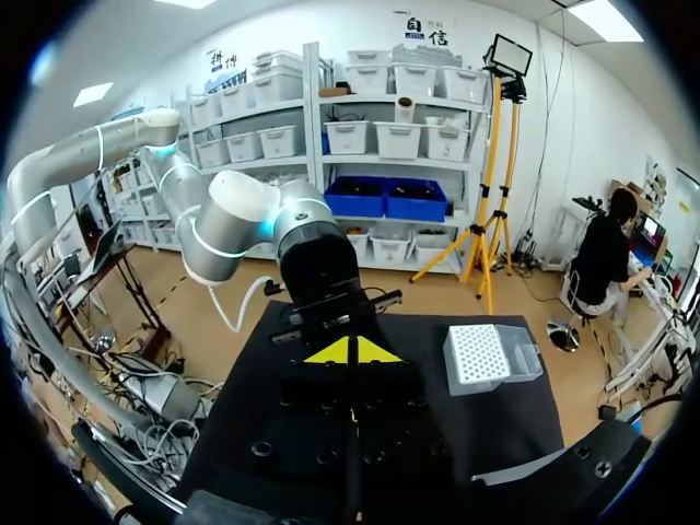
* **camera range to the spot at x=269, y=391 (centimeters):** 36
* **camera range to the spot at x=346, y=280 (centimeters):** 20
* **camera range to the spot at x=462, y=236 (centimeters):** 150
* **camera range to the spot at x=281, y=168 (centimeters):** 190
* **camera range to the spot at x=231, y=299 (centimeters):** 168
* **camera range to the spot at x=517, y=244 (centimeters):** 199
